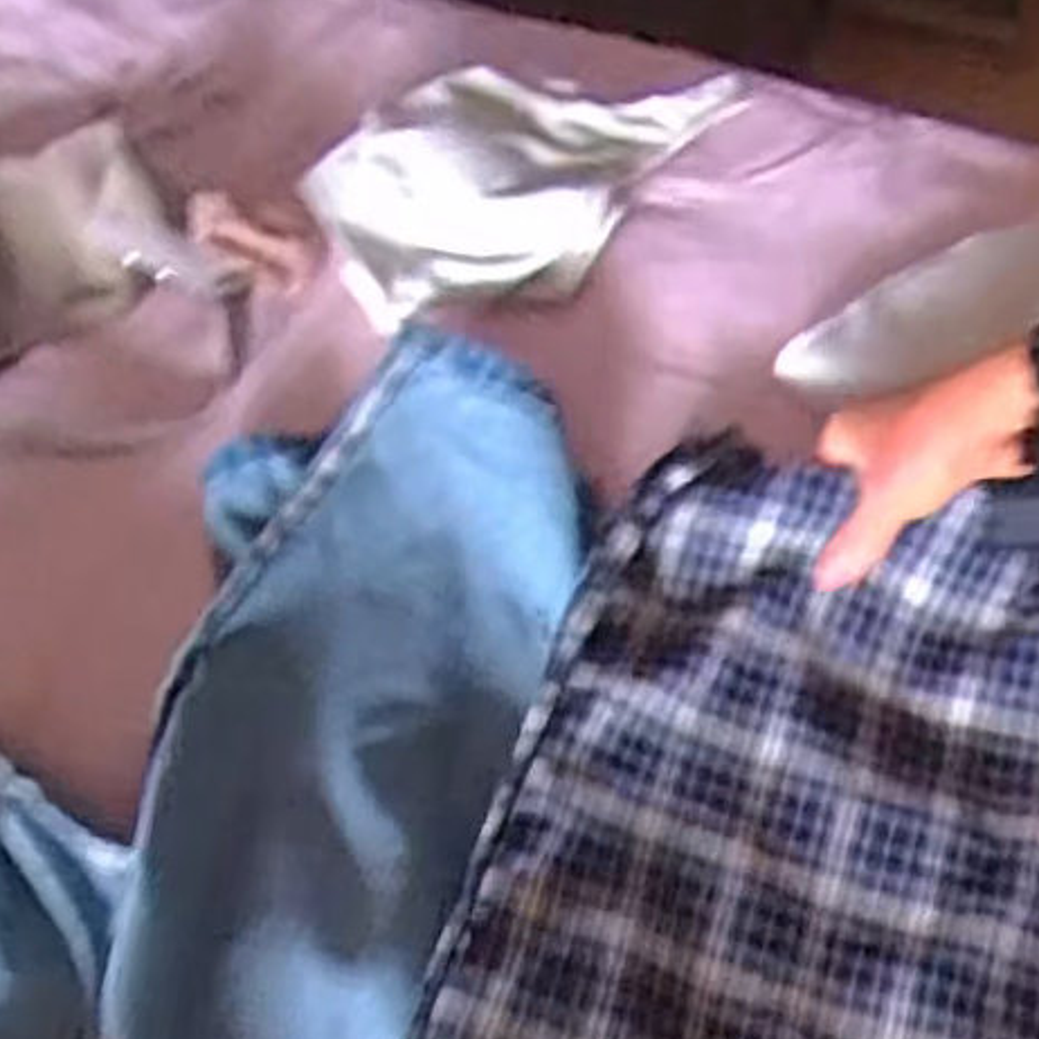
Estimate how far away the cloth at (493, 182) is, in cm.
74.0
